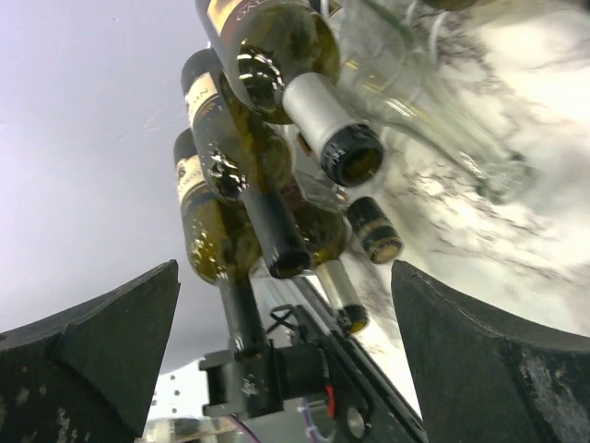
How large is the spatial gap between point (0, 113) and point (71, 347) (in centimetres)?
55.3

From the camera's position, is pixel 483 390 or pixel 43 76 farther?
pixel 43 76

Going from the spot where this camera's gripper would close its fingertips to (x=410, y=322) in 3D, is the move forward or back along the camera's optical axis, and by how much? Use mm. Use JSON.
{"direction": "back", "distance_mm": 25}

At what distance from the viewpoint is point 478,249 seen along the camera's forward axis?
0.26m

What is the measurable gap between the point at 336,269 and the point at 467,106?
18.1 cm

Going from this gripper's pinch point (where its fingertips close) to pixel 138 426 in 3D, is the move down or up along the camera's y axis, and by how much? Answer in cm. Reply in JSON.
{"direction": "down", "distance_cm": 4.3}

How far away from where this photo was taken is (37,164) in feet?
1.68

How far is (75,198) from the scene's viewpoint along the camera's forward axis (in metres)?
0.55

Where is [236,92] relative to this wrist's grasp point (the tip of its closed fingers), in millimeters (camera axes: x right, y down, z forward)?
(-34, -105, 85)

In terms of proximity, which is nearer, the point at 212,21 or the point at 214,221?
the point at 212,21

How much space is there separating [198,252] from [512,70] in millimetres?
281

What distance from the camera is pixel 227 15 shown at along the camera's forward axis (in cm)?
23.7

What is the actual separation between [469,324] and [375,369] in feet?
1.05

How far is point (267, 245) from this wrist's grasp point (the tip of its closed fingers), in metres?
0.09

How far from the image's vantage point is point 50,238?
556mm

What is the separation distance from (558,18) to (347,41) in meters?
0.14

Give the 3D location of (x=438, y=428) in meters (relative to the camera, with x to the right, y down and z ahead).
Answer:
(0.040, 0.058, 0.102)

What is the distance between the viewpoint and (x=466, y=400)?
0.278 feet

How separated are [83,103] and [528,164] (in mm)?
547

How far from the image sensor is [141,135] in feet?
1.81

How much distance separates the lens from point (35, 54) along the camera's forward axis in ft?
1.53

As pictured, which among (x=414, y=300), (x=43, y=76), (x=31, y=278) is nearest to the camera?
(x=414, y=300)

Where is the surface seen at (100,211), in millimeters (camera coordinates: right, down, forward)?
(-313, -20, 570)

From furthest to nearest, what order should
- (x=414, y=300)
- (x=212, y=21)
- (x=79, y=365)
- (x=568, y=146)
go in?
1. (x=212, y=21)
2. (x=568, y=146)
3. (x=414, y=300)
4. (x=79, y=365)

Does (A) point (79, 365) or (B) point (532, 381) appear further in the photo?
(A) point (79, 365)

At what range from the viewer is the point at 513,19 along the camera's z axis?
0.772 feet

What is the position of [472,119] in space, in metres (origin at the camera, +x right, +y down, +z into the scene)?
(0.129, -0.077, 0.265)
